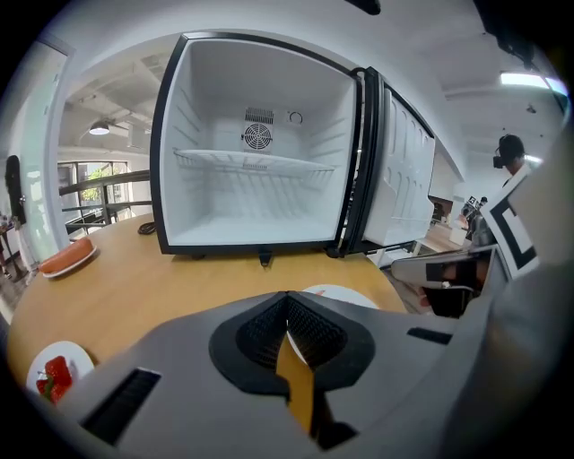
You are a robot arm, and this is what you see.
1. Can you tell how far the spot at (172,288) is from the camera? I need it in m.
About 0.176 metres.
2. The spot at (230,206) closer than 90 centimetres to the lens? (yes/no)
Yes.
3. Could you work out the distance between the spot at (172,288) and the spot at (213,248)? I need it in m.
About 0.103 metres.
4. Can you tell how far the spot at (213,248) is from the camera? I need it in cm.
About 24.5 centimetres.
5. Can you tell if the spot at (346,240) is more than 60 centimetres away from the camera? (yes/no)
No.
